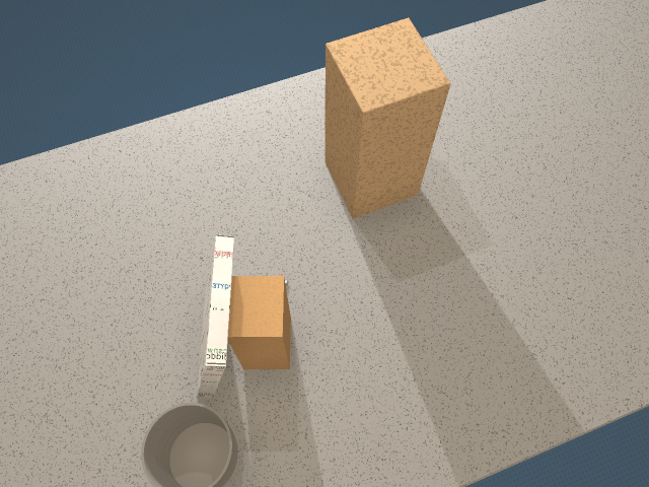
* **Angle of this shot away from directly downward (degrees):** 25
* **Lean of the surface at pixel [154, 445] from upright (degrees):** 2
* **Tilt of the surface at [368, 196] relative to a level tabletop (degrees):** 90
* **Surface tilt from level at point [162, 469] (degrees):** 84
